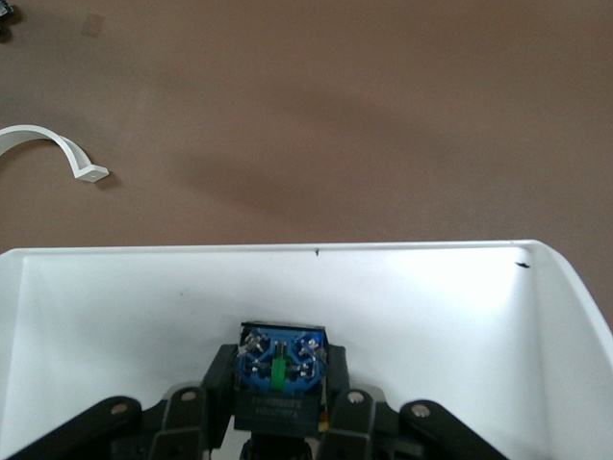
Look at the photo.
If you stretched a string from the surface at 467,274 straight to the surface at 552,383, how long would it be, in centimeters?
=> 5.6 centimeters
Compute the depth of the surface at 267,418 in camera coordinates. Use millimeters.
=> 125 millimeters
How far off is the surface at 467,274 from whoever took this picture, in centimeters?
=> 16.0 centimeters
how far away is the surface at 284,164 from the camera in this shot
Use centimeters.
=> 40.3 centimeters
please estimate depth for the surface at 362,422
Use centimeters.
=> 10.3 centimeters
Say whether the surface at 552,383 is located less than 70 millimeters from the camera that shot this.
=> No
